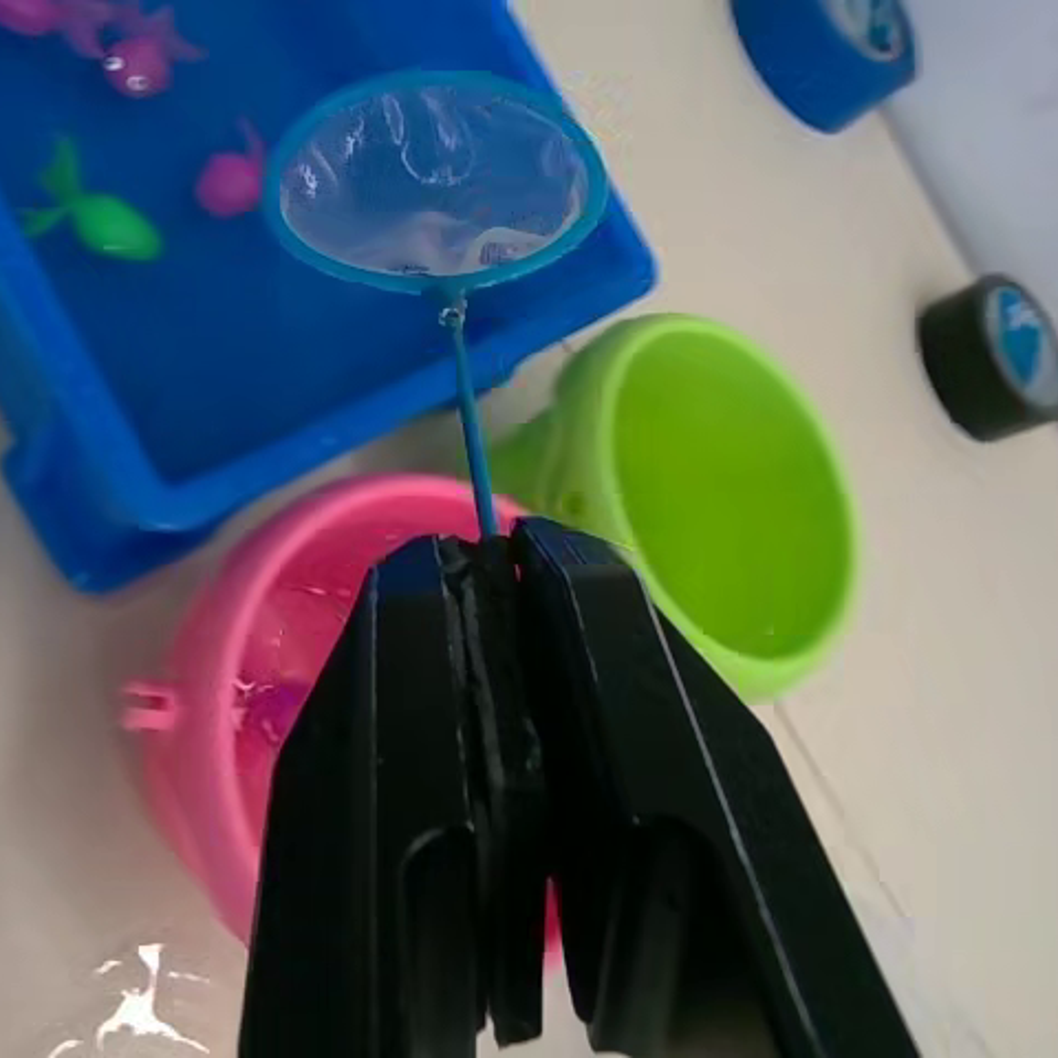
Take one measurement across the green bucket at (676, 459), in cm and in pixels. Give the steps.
Real span ≈ 11.2 cm
Opposite edges: (569, 369), (848, 603)
Span in pixels = √((848 − 569)² + (603 − 369)²) = 364 px
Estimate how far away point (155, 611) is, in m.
0.239
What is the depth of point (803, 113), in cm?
56.7
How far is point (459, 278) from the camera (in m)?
0.190
